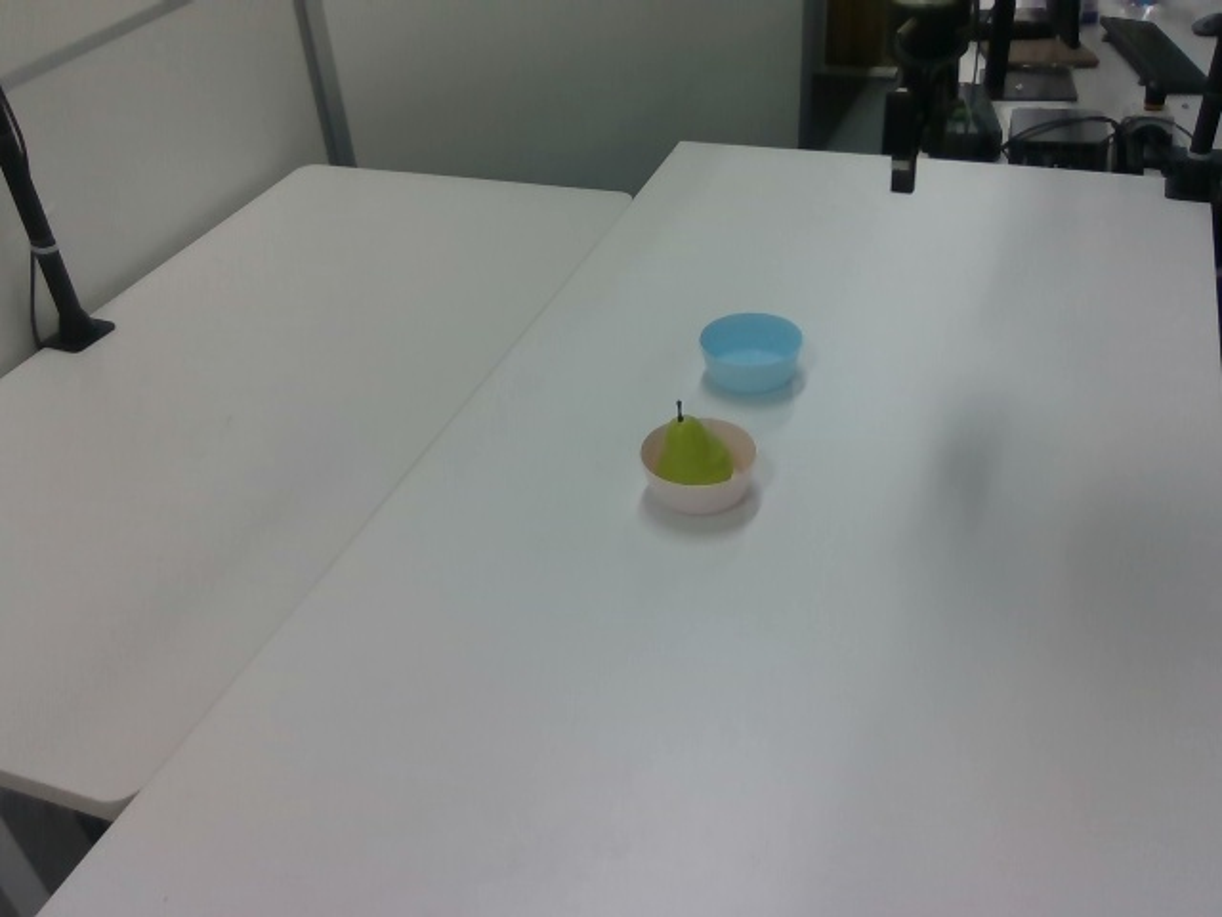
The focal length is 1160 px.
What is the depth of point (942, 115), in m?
1.13
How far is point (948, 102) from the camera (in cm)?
110.1
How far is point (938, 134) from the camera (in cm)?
114.1
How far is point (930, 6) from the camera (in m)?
1.00
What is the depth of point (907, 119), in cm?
102.8
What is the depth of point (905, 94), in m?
1.02
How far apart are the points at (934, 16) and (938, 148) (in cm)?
16.7
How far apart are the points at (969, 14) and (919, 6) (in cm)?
4.7
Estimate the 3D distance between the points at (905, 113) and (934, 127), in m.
0.13
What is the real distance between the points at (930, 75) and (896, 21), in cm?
6.0
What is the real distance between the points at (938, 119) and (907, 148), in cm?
12.0
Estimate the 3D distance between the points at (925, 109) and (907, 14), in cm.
8.6
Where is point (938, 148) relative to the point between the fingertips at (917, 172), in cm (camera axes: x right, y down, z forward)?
2.6, -3.0, 2.1
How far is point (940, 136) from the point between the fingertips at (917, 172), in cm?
4.9
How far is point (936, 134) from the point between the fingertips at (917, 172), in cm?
4.9
